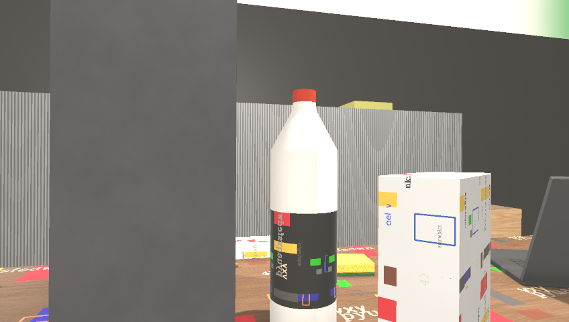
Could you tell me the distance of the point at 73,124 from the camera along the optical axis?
1.026 feet

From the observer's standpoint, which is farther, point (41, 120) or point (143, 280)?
point (41, 120)

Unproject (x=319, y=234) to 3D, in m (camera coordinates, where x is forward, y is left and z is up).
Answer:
(0.423, -0.043, -0.089)

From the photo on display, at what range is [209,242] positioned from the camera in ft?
1.258

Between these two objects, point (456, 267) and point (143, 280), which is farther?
point (143, 280)

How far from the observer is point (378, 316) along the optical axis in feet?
1.005

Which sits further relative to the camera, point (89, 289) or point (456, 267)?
point (89, 289)

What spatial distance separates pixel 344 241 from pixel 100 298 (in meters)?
0.990

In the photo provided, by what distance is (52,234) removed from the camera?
30.4 centimetres

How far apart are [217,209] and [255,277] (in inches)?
12.32

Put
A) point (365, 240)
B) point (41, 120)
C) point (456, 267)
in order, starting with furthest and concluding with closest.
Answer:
point (365, 240)
point (41, 120)
point (456, 267)

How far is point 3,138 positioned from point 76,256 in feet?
2.925

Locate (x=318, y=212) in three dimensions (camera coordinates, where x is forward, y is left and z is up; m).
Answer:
(0.423, -0.041, -0.063)

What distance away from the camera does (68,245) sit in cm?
31.1

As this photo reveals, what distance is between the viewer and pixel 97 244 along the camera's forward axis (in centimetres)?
32.3

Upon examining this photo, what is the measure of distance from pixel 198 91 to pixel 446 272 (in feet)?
0.956

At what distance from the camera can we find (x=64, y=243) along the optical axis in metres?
0.309

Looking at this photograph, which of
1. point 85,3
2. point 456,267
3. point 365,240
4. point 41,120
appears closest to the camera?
point 456,267

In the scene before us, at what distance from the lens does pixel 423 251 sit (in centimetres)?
28.3

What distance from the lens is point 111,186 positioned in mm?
329

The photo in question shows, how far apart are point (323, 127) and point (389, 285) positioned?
0.214 m

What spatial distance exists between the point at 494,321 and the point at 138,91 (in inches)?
21.08

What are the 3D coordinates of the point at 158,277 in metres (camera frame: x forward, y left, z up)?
(0.354, 0.127, -0.118)
